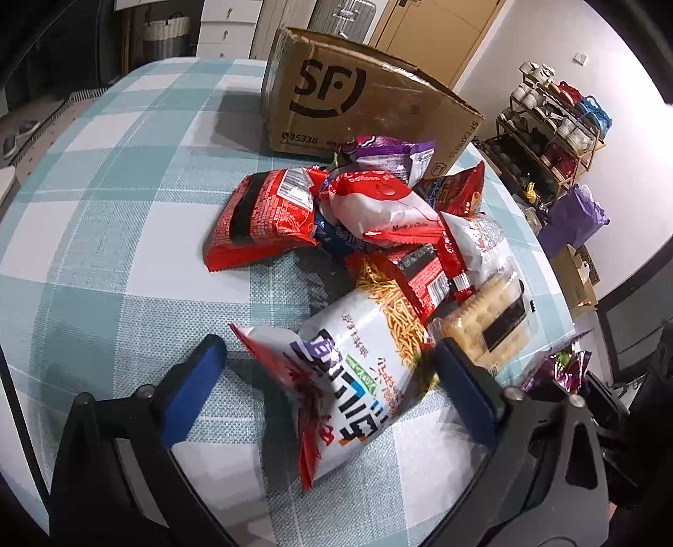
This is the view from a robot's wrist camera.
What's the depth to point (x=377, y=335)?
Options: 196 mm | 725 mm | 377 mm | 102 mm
102 mm
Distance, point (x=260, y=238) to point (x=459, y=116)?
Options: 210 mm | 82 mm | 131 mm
210 mm
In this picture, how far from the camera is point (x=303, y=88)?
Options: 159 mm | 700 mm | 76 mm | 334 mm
159 mm
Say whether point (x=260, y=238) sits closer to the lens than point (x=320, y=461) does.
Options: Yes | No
No
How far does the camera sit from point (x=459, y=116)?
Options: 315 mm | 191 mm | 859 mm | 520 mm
191 mm
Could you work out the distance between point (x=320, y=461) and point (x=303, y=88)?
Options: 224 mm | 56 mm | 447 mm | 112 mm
224 mm
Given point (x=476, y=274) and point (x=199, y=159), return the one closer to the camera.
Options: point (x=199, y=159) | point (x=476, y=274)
point (x=476, y=274)
